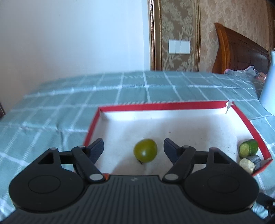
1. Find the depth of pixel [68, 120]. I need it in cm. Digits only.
28.6
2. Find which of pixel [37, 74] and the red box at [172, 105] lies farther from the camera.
pixel [37, 74]
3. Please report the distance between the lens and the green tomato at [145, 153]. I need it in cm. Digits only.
17.0
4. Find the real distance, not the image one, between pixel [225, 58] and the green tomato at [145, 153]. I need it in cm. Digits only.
106.1
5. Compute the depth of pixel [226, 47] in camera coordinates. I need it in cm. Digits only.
75.9
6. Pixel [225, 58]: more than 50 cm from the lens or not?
yes
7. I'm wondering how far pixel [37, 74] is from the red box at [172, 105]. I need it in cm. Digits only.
85.5
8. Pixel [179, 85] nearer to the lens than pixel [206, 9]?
yes
